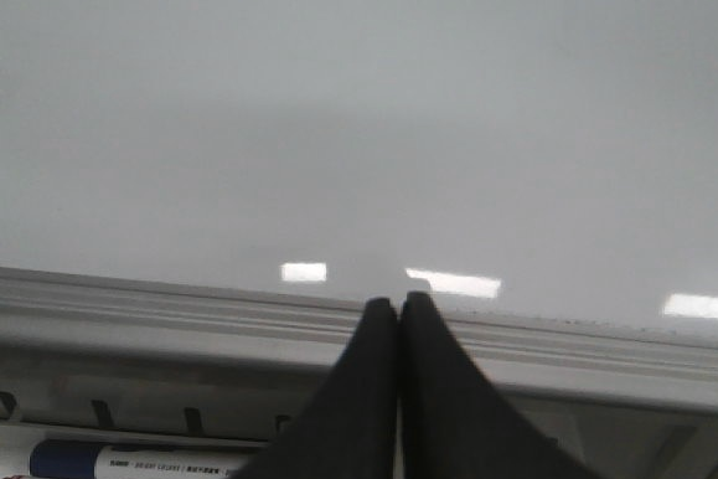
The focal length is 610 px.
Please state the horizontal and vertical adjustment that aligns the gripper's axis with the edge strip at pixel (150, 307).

It's 6.9 centimeters left and 2.2 centimeters down in the gripper's frame.

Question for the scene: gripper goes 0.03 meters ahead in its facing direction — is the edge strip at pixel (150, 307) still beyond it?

Yes

